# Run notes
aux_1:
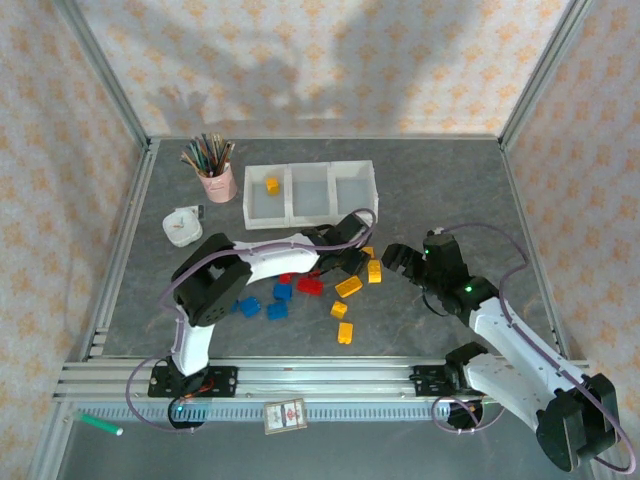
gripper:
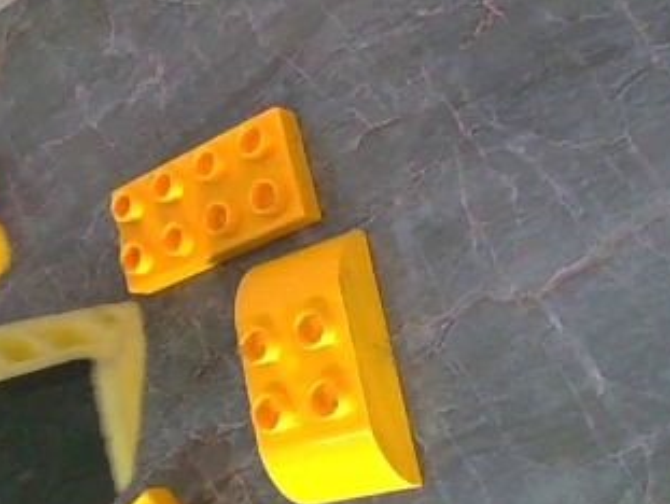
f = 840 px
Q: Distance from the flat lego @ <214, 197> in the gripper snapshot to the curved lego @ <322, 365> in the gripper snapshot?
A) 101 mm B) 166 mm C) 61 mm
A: C
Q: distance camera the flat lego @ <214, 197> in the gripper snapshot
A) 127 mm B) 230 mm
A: B
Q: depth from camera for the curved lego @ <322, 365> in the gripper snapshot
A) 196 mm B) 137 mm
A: A
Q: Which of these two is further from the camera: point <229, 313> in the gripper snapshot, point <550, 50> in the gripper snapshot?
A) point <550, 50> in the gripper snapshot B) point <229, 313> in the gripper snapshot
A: B
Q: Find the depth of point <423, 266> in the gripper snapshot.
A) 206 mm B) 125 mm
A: A
